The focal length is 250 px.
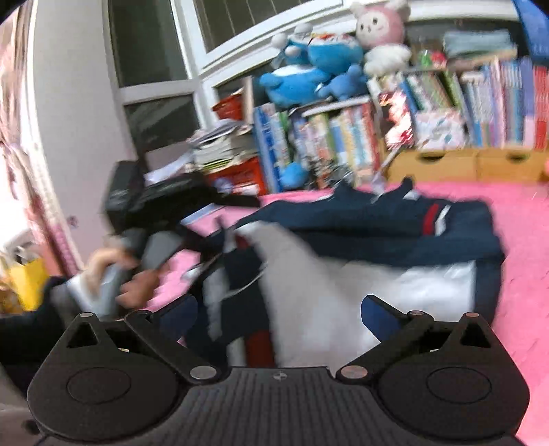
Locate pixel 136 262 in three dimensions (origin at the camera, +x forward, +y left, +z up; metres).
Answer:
(0.230, 0.144, -0.026)

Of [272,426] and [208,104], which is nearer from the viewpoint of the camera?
[272,426]

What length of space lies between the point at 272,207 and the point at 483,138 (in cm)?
56.2

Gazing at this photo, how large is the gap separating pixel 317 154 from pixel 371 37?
1.306 ft

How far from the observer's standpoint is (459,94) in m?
0.444

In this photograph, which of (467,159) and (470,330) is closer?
(470,330)

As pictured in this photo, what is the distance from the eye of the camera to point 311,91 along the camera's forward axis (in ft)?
2.096

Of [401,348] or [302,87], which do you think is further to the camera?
[302,87]

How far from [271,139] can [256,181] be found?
143 mm

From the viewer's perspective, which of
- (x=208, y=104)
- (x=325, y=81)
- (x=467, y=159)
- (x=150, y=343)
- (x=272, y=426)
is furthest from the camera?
(x=208, y=104)

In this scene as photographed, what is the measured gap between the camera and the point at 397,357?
6.2cm

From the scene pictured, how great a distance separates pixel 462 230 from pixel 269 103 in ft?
2.162

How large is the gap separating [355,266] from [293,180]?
1.456 ft

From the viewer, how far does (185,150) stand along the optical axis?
95.7 centimetres

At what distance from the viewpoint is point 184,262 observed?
1.656 feet

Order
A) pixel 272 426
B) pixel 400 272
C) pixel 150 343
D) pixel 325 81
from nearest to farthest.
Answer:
pixel 272 426 → pixel 150 343 → pixel 400 272 → pixel 325 81

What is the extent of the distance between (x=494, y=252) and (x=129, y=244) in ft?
1.333

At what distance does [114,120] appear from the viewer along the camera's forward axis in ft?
2.314

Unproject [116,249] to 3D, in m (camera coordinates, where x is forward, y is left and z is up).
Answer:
(0.224, 0.166, -0.014)

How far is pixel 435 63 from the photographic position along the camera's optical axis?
0.472m

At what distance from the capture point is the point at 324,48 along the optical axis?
1.772 feet

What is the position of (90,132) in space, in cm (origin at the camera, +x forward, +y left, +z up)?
(64.1, 64.0, 34.9)

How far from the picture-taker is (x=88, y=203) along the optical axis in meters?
0.657
